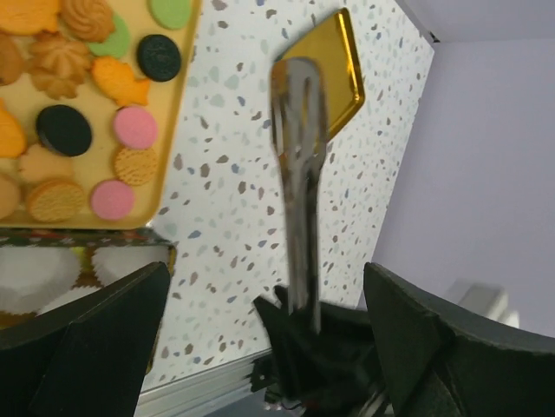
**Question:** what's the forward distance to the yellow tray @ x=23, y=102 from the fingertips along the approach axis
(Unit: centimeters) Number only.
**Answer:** 18.3

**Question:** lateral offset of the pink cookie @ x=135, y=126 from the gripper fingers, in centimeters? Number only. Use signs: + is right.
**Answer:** -14.3

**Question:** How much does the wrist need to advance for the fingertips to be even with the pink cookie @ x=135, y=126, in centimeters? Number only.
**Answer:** 21.8

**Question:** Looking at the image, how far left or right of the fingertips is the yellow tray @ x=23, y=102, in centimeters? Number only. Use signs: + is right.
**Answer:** -21.4

